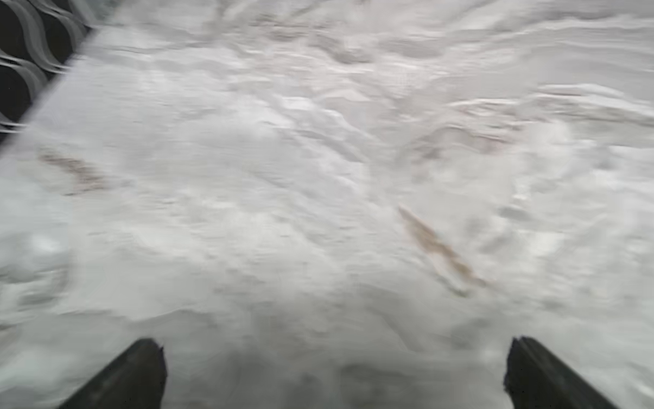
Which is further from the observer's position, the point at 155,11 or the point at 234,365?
the point at 155,11

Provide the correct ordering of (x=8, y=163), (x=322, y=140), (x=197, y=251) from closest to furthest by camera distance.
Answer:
1. (x=197, y=251)
2. (x=322, y=140)
3. (x=8, y=163)

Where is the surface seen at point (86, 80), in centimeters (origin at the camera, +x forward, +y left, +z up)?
(29.8, 19.9, 9.7)

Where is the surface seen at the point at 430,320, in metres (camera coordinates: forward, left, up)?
(0.157, -0.043, -0.044)

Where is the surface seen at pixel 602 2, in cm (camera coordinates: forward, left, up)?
(24.7, -20.4, 13.9)

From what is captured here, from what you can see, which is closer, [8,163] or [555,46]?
[555,46]

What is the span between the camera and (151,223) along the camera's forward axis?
0.208 m

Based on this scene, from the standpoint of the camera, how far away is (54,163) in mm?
248

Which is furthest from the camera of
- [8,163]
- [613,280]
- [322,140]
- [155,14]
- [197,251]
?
[155,14]

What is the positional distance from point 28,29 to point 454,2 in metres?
0.381

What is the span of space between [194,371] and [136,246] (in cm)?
7.4

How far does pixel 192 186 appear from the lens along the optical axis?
217 mm

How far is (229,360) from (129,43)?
287 millimetres

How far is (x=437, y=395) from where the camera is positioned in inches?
5.64

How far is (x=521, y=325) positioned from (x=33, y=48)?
43.3cm

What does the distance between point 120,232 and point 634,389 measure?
0.239m

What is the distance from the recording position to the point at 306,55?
0.883 feet

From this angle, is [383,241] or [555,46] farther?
[555,46]

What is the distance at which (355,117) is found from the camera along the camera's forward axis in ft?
0.741

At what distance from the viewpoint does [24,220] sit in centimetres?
22.5

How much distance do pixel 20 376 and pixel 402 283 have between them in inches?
6.77

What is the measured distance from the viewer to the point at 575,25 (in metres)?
0.238

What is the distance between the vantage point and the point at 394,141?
21.1 cm
